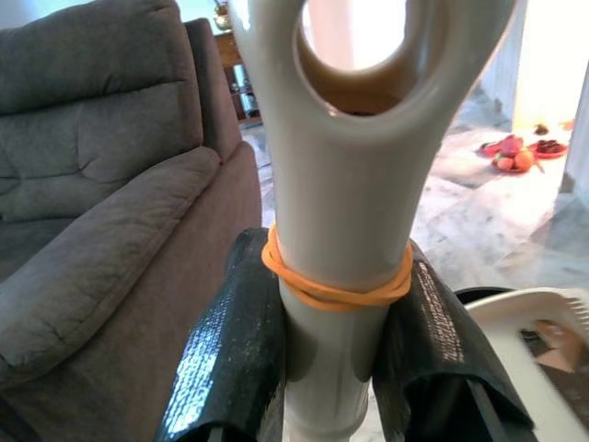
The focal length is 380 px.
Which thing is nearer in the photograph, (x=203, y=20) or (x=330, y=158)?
(x=330, y=158)

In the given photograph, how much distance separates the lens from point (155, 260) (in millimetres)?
775

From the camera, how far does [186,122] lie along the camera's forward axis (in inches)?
38.86

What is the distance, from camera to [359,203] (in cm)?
6.5

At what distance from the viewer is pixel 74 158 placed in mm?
1030

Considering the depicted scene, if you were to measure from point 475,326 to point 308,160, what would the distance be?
42 millimetres

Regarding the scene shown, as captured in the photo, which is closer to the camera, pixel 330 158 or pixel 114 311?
pixel 330 158

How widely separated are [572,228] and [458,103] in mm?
1492

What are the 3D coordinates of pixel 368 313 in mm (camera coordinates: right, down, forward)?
(11, 15, 62)

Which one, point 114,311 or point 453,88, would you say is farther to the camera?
point 114,311

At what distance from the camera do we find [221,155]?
3.620ft

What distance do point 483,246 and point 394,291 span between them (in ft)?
4.482

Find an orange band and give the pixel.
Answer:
(340, 296)

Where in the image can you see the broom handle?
[339, 230]

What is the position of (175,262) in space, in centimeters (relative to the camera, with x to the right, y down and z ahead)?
(-27.3, 9.7, 83.1)

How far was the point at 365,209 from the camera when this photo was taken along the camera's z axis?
66 millimetres

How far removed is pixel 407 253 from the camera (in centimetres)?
6.5

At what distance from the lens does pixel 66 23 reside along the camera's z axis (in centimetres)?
91.9

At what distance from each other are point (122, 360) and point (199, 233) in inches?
13.39
